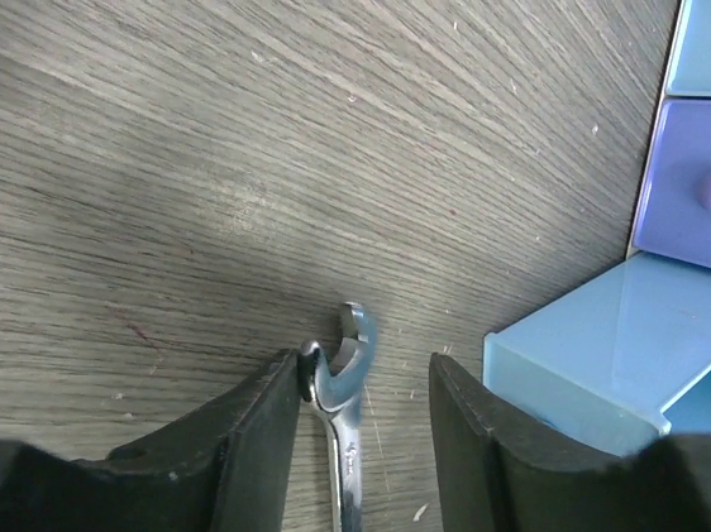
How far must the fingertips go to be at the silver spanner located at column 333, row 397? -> Something like 15 mm.
